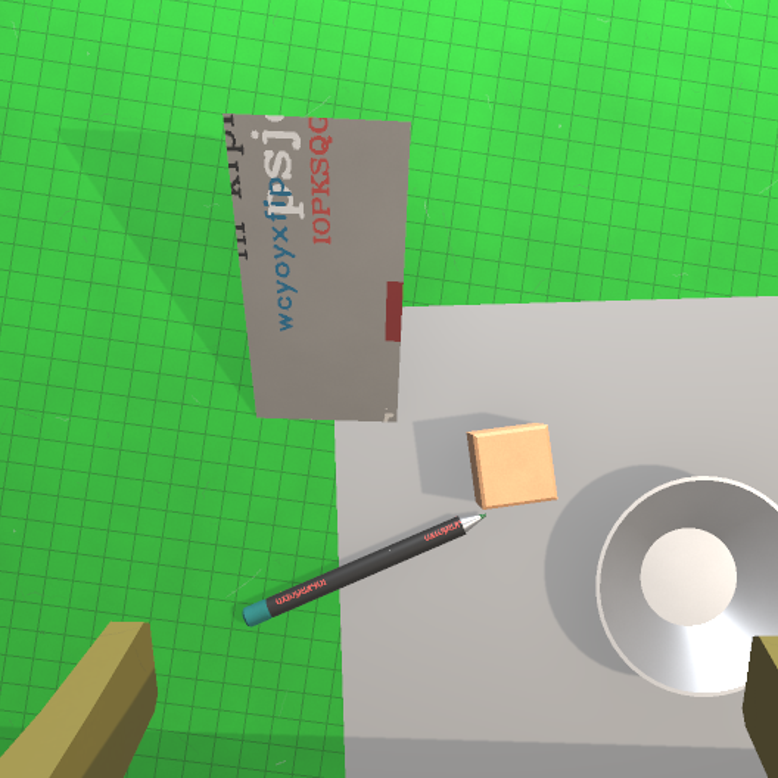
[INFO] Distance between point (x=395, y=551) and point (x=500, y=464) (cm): 5.8 cm
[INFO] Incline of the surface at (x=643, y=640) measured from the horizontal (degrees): 40°
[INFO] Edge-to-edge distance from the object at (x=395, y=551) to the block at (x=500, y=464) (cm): 0.5 cm
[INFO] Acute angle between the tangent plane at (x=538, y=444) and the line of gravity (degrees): 89°
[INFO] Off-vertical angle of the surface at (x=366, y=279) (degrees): 46°
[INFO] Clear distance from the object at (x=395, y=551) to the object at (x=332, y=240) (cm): 4.6 cm
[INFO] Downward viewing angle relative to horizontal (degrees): 89°
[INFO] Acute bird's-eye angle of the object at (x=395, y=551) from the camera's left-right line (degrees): 23°
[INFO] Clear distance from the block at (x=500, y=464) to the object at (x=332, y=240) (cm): 2.9 cm
